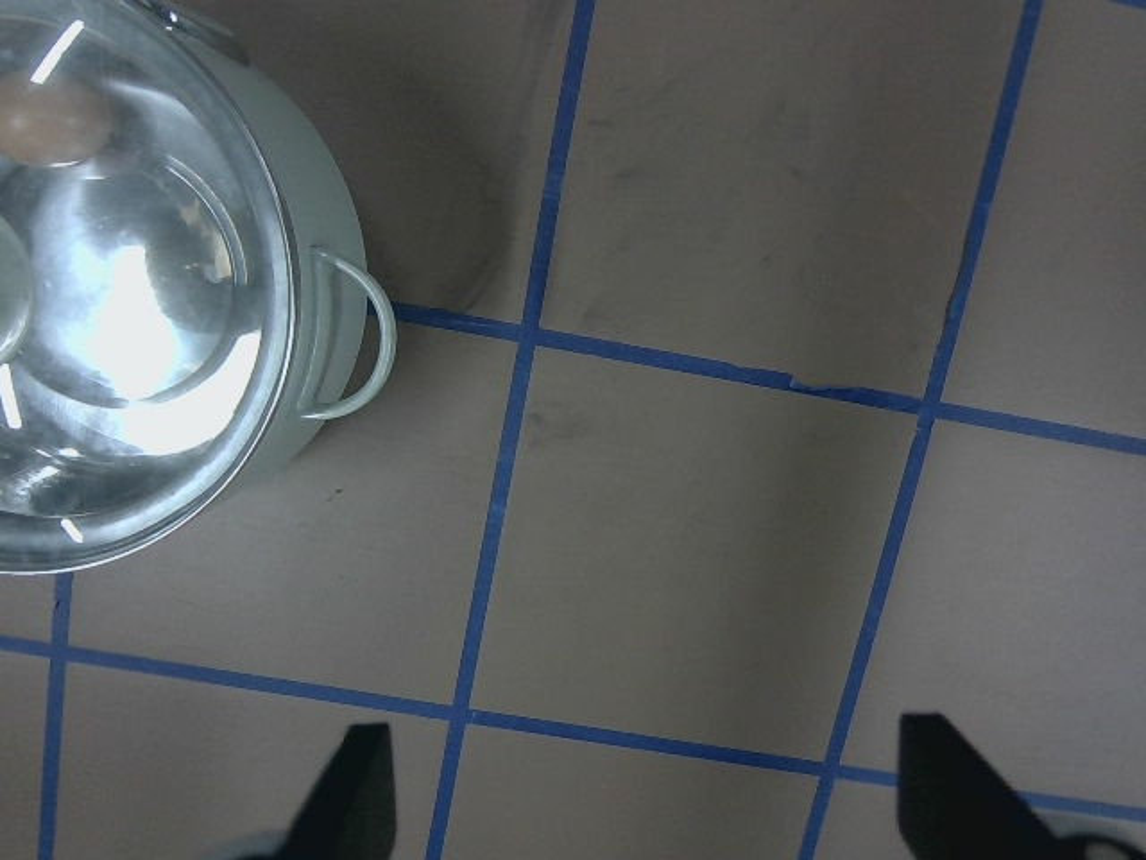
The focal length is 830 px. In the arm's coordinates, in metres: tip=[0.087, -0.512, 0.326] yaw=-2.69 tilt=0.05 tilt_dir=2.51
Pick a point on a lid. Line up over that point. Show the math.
Lid: pixel (149, 291)
Where the gripper would land: (586, 453)
Gap right in the image: about -0.218 m
Gap up in the image: about 0.094 m
Image right, in the arm's axes = (cos(yaw), sin(yaw)) = (cos(-2.69), sin(-2.69)) = (-0.900, -0.436)
Image up, in the arm's axes = (-sin(yaw), cos(yaw)) = (0.436, -0.900)
Move = gap right * image right + gap up * image up = -0.218 * (-0.900, -0.436) + 0.094 * (0.436, -0.900) = (0.237, 0.010) m
New position = tip + move = (0.087, -0.512) + (0.237, 0.010) = (0.324, -0.502) m
Length of the move = sqrt(0.237^2 + 0.010^2) = 0.237 m
Lined up before the move (within 0.02 m)? 0.237 >= 0.02, so no
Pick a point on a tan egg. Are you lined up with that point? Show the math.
Tan egg: pixel (54, 120)
Where the gripper would land: (586, 453)
Gap right in the image: about -0.244 m
Gap up in the image: about 0.171 m
Image right, in the arm's axes = (cos(yaw), sin(yaw)) = (cos(-2.69), sin(-2.69)) = (-0.900, -0.436)
Image up, in the arm's axes = (-sin(yaw), cos(yaw)) = (0.436, -0.900)
Move = gap right * image right + gap up * image up = -0.244 * (-0.900, -0.436) + 0.171 * (0.436, -0.900) = (0.294, -0.048) m
New position = tip + move = (0.087, -0.512) + (0.294, -0.048) = (0.381, -0.560) m
Length of the move = sqrt(0.294^2 + (-0.048)^2) = 0.298 m
Lined up (within 0.02 m)? 0.298 >= 0.02, so no
